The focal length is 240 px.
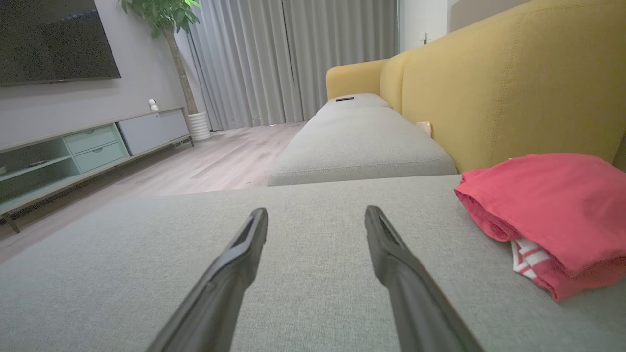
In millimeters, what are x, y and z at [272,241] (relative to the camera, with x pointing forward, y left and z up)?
(307, 52, -59)

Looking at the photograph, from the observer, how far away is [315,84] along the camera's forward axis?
361.8cm

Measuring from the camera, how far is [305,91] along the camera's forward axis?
3.67 meters

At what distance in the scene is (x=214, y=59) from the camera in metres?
3.65

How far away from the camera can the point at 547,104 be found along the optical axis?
47.9 cm

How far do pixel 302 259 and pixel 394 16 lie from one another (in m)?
3.90

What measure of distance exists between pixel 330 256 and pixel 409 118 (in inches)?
49.83

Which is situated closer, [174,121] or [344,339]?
[344,339]

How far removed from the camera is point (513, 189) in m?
0.26

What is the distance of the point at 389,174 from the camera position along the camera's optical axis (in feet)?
2.14

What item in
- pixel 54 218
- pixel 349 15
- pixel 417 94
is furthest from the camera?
pixel 349 15

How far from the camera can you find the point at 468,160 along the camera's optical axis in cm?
63.0

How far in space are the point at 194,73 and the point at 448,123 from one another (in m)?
4.11

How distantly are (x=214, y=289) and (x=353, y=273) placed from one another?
0.19m

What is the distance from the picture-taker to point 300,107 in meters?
3.79

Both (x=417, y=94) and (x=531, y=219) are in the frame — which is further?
(x=417, y=94)

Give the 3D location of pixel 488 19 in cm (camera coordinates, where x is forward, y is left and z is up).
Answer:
(59.0, -45.0, 45.1)

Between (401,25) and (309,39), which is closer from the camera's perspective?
(401,25)

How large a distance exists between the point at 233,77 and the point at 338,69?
188.4 cm

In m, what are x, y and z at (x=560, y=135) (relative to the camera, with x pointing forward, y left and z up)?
(0.499, -0.538, 0.130)

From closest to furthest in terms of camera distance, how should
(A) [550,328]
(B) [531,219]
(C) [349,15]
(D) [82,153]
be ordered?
(A) [550,328], (B) [531,219], (D) [82,153], (C) [349,15]

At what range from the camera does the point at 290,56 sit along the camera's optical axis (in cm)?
348.9

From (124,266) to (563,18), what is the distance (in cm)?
85.5
